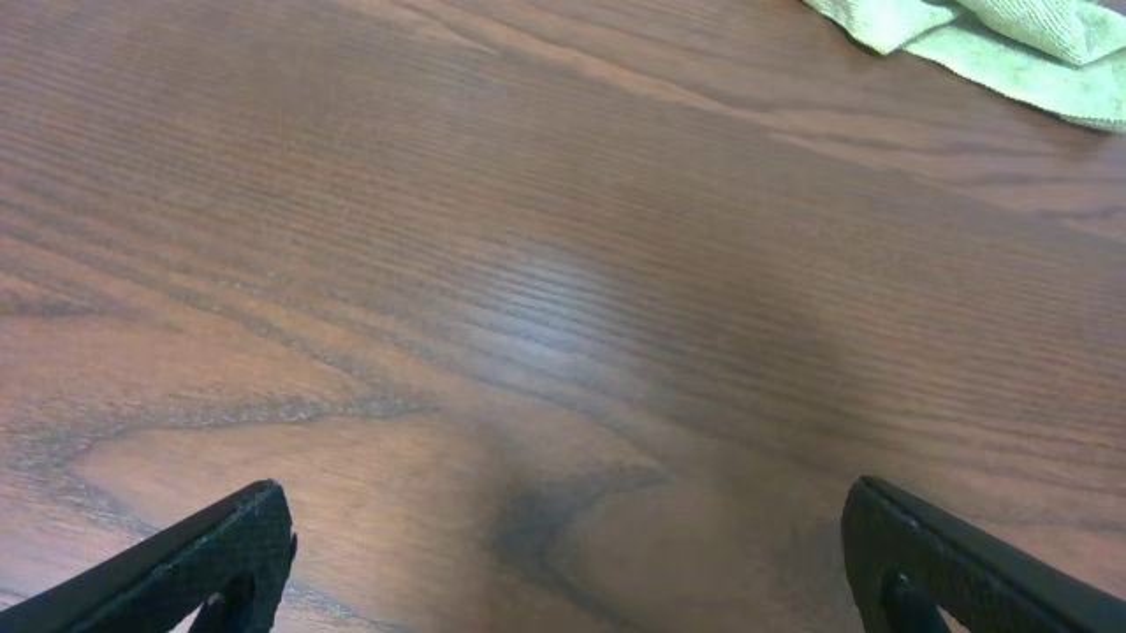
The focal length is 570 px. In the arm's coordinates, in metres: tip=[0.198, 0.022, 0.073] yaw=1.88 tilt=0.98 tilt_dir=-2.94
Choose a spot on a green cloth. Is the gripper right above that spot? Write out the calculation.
Green cloth: at (1038, 50)
Spot straight below the gripper: (513, 580)
Error right in the image ≈ 0.311 m
Error up in the image ≈ 0.305 m
Image right, in the arm's axes = (cos(yaw), sin(yaw)) = (cos(1.88), sin(1.88)) = (-0.304, 0.953)
Image up, in the arm's axes = (-sin(yaw), cos(yaw)) = (-0.953, -0.304)
Move = error right × image right + error up × image up = 0.311 × (-0.304, 0.953) + 0.305 × (-0.953, -0.304) = (-0.385, 0.204) m
Goal = tip + move = (0.198, 0.022) + (-0.385, 0.204) = (-0.187, 0.226) m
Distance to move = √((-0.385)² + 0.204²) = 0.436 m
Lined up (within 0.02 m)? 0.436 ≥ 0.02, so no
